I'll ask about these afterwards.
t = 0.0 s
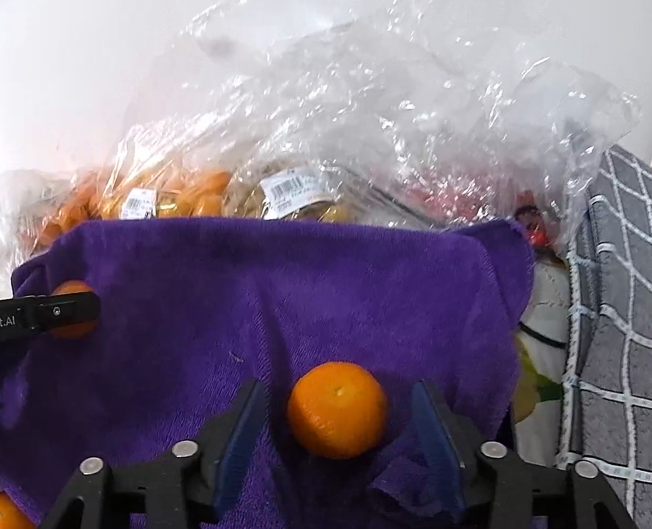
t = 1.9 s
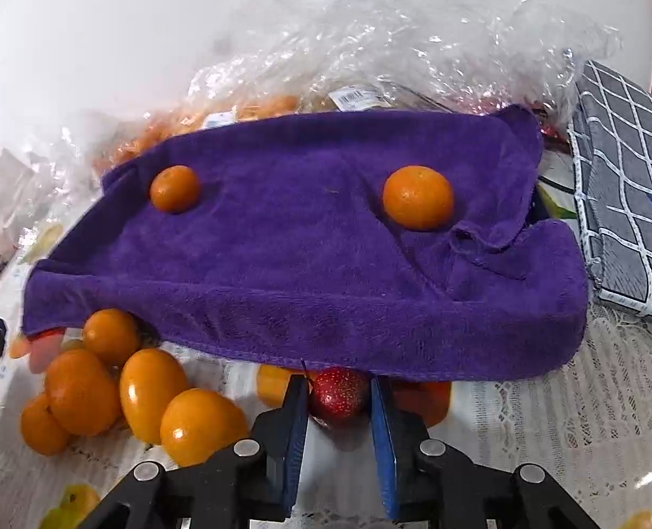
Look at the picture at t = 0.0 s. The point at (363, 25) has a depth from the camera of 9.6 in.
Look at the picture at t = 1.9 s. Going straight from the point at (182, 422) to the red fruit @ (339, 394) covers 2.2 in.
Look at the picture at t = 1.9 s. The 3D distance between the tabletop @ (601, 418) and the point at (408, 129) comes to 9.3 in.
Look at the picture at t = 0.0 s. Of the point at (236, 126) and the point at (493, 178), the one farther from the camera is the point at (236, 126).
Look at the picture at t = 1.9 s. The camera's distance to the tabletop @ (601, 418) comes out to 3.5 in.
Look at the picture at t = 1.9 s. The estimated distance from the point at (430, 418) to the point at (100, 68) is 25.2 in.
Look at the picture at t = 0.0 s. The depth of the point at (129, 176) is 11.9 in.
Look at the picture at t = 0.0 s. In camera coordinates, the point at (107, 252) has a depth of 9.2 in.
